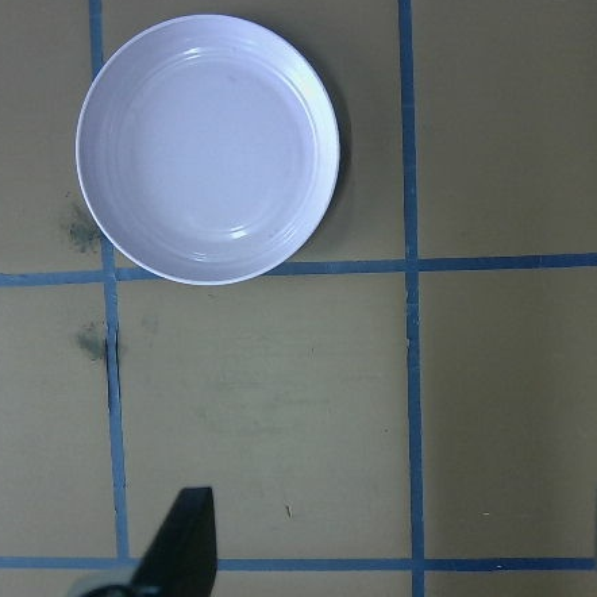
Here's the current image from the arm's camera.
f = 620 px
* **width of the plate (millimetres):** 197
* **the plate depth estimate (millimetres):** 484
